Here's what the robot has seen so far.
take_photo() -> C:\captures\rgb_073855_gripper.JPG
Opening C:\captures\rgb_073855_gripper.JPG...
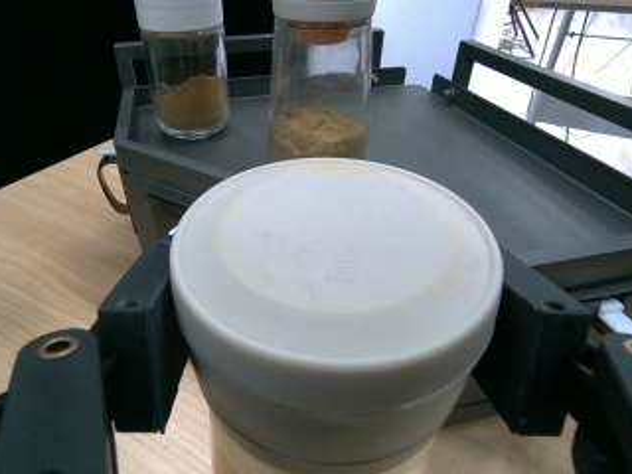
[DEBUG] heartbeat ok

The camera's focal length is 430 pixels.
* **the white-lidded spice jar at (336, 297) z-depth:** 7cm
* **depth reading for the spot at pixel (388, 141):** 32cm
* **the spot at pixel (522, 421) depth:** 8cm
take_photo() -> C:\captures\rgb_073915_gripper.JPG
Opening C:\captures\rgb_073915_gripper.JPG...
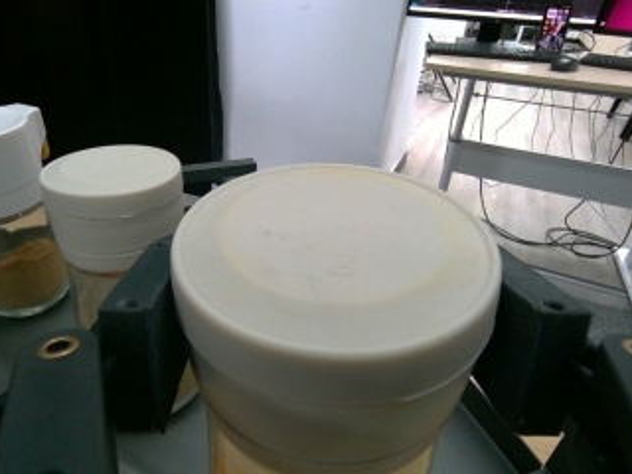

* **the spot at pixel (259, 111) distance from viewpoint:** 196cm
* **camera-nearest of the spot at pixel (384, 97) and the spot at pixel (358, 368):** The spot at pixel (358, 368)
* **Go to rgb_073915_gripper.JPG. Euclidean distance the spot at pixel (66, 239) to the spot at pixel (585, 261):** 211cm
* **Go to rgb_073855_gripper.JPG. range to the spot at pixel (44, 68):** 110cm
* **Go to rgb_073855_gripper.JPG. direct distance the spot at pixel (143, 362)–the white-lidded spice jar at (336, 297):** 3cm
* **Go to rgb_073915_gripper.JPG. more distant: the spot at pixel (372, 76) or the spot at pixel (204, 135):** The spot at pixel (372, 76)
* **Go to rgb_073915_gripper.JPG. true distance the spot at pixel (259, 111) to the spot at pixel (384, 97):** 56cm
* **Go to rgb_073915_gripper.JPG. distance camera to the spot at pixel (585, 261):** 187cm
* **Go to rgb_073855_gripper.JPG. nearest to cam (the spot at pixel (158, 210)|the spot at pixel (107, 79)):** The spot at pixel (158, 210)
